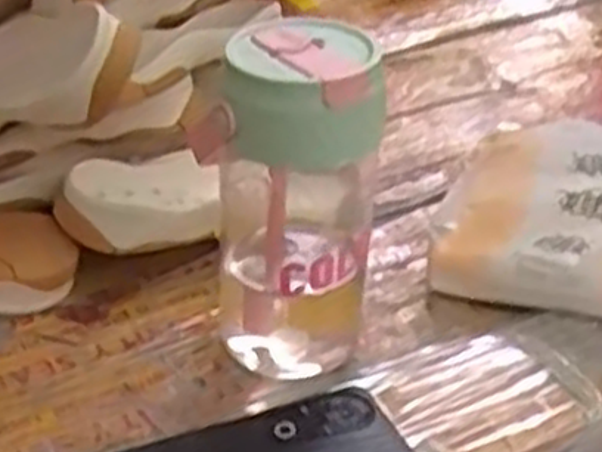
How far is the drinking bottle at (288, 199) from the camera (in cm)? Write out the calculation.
Opposite edges: (305, 16), (261, 377)
True span ≈ 19.6 cm
Apparent span = √((305 − 261)² + (377 − 16)²) = 364 px
Focal length ≈ 1060 px
Distance = focal length × true span / apparent span = 1060 × 19.6 / 364 = 57.1 cm
